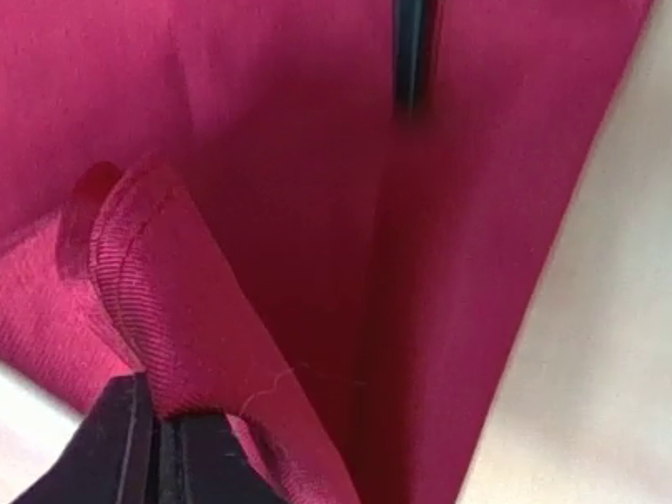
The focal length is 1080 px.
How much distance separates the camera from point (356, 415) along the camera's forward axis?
8.59 inches

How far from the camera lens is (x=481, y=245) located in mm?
196

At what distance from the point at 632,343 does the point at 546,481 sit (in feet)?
0.124

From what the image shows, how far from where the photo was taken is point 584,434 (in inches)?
8.31

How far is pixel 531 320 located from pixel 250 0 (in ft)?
0.254

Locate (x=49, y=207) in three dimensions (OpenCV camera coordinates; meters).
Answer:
(-0.065, -0.010, 0.235)

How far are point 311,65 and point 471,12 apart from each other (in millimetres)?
31

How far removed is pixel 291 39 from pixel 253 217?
37 mm

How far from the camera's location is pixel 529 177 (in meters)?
0.188

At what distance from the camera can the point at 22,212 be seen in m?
0.238

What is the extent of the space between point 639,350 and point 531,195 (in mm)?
35

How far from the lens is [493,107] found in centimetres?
18.5

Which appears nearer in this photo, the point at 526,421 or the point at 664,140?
the point at 664,140

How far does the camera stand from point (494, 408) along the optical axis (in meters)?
0.217

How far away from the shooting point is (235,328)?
158 millimetres

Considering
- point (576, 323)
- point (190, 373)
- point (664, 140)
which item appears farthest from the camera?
point (576, 323)

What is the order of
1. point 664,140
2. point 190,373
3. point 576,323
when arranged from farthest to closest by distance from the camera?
1. point 576,323
2. point 664,140
3. point 190,373

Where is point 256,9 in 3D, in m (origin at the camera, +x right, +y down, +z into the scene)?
(-0.015, -0.043, 0.194)

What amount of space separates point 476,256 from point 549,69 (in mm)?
36

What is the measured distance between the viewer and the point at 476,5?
179 millimetres

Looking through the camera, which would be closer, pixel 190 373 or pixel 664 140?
pixel 190 373

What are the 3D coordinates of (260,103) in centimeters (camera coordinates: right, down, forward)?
(-1.5, -2.8, 20.2)
